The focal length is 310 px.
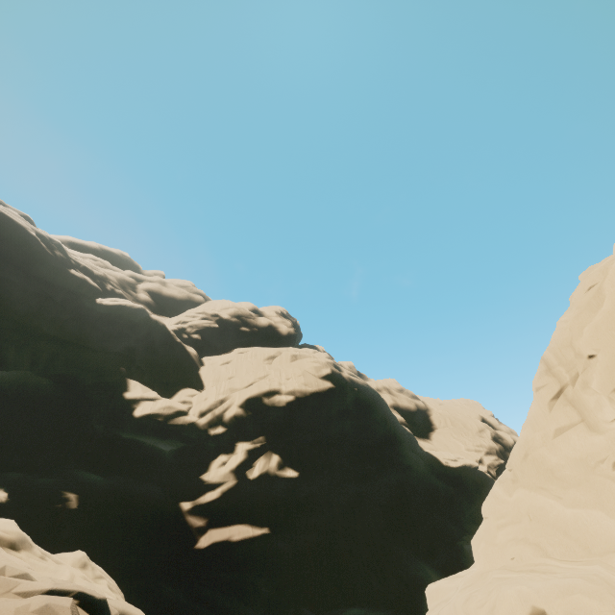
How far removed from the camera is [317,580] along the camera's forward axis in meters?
31.8

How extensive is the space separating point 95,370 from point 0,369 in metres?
10.5

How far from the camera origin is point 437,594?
2083 cm

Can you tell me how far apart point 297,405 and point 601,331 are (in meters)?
32.9

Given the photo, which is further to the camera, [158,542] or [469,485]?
[469,485]

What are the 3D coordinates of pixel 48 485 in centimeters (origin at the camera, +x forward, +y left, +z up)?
(2566, 2161, -1487)

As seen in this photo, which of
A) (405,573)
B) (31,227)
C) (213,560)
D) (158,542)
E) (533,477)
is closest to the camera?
(533,477)

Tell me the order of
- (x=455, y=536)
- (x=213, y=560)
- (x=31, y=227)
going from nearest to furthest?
1. (x=213, y=560)
2. (x=455, y=536)
3. (x=31, y=227)

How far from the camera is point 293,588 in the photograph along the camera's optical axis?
31.2m

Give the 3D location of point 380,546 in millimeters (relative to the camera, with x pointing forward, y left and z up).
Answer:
(37312, -8803, -28975)

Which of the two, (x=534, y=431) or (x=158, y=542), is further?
(x=158, y=542)

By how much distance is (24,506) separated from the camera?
2395cm

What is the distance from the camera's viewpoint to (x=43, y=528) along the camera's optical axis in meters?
23.9

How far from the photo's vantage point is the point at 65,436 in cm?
3231

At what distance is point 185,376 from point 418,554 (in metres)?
41.1

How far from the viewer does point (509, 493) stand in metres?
16.8

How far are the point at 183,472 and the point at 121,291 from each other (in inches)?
1826

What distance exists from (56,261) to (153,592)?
172ft

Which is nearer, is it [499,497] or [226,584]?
[499,497]

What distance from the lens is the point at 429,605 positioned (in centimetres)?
2178

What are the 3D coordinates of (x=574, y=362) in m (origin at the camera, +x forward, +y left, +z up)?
(17.33, -15.03, -3.11)

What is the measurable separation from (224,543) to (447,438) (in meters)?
59.4

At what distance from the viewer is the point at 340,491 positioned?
39.9m
